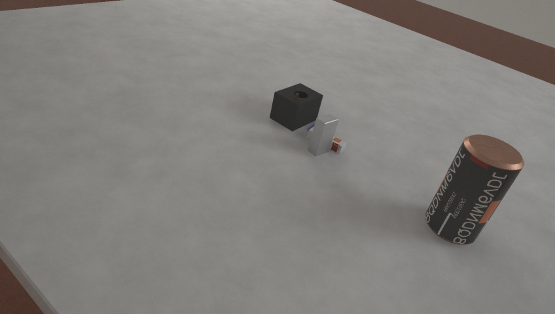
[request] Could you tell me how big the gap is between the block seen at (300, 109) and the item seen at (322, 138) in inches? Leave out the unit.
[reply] 2.0
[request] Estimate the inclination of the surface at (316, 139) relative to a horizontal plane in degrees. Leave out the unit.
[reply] 89
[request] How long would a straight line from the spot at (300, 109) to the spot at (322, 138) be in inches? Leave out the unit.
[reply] 2.8
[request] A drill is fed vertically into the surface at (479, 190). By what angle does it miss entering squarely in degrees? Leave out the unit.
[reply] 90
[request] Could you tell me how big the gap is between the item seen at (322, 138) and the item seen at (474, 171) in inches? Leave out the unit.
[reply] 6.4
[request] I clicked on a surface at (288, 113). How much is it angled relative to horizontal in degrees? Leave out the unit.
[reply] 90
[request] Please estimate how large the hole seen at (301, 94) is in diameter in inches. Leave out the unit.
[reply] 1.0
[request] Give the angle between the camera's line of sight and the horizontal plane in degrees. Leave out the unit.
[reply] 34
